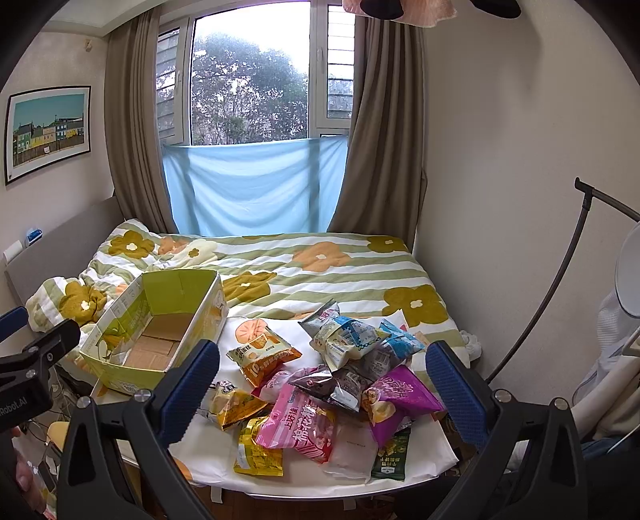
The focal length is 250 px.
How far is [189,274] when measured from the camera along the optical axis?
52.8cm

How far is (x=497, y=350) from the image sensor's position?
65.6 cm

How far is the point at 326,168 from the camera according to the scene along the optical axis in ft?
4.735

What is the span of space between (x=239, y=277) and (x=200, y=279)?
1.635 feet

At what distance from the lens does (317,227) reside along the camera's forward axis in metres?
1.630

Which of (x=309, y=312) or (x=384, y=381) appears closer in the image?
(x=384, y=381)

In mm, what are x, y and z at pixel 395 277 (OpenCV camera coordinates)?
(321, 16, 1008)

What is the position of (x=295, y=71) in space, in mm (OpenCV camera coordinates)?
(-159, -1306, 1173)

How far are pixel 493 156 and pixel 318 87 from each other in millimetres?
1121

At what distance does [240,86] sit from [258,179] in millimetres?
689

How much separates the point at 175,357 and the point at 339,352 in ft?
0.832

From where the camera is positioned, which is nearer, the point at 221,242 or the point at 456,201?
the point at 456,201

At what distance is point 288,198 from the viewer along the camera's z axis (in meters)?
1.525

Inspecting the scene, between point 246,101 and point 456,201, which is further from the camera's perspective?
point 246,101

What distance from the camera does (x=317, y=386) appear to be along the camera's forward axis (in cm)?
33.1

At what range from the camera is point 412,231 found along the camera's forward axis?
1437 millimetres

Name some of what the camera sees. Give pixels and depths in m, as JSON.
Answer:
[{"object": "yellow foil packet", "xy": [256, 450], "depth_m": 0.260}, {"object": "orange biscuit packet", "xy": [265, 353], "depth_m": 0.405}, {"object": "pink striped packet", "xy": [300, 426], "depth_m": 0.288}, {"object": "purple crisp bag", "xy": [394, 398], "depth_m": 0.299}]

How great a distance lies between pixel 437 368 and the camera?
102 mm
